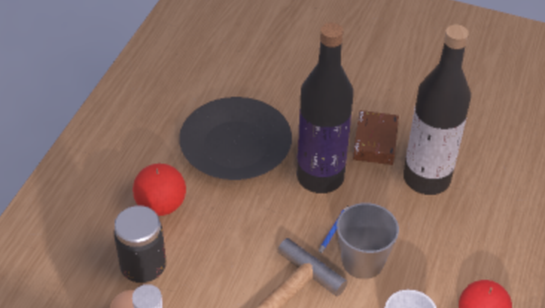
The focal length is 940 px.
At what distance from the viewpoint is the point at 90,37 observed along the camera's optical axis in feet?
9.056

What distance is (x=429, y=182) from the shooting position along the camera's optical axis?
4.715 feet

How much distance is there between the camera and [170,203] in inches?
54.52

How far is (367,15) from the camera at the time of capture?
174.2 centimetres

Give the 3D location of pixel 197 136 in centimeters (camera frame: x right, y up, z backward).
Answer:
(-12.2, 2.9, -152.3)

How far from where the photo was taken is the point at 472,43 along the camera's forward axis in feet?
5.559

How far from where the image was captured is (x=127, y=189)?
1459 mm

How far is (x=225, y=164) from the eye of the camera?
149.1 centimetres

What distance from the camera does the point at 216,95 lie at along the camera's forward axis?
1.598 metres

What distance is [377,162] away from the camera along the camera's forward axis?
150.0 cm

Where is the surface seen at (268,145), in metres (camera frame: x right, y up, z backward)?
(-0.006, 0.015, -1.518)

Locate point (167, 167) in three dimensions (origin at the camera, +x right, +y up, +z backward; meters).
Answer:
(-0.156, -0.020, -1.400)
